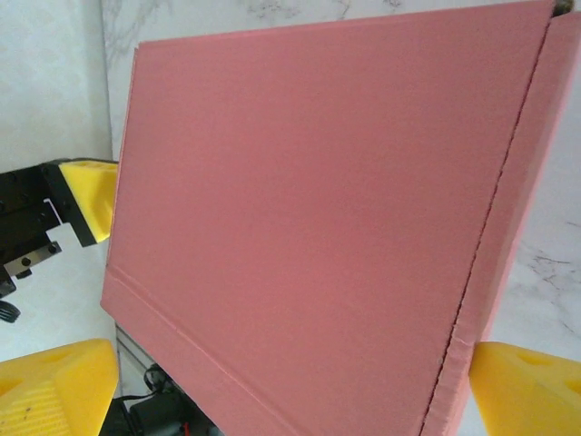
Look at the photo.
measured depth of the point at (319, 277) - 11 centimetres
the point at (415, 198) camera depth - 9 centimetres
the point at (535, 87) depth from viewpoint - 8 centimetres
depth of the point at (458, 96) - 9 centimetres
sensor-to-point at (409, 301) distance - 9 centimetres
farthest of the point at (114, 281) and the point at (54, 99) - the point at (54, 99)
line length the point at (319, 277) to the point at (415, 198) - 4 centimetres
